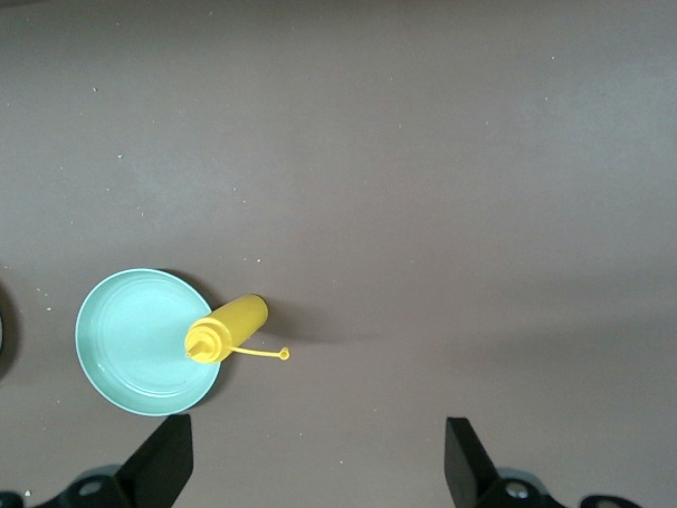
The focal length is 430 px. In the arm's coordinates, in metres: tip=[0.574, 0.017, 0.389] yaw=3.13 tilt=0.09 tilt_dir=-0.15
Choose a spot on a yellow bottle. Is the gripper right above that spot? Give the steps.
Yellow bottle: pixel (218, 335)
Spot straight below the gripper: (367, 284)
Gap right in the image ≈ -0.139 m
Gap up in the image ≈ -0.029 m
Image right, in the arm's axes = (cos(yaw), sin(yaw)) = (cos(3.13), sin(3.13)) = (-1.000, 0.012)
Image up, in the arm's axes = (-sin(yaw), cos(yaw)) = (-0.012, -1.000)
Move = gap right × image right + gap up × image up = -0.139 × (-1.000, 0.012) + (-0.029) × (-0.012, -1.000) = (0.139, 0.027) m
Goal = tip + move = (0.574, 0.017) + (0.139, 0.027) = (0.713, 0.044) m
Length of the move = √(0.139² + 0.027²) = 0.142 m
Lined up (within 0.02 m)? 0.142 ≥ 0.02, so no
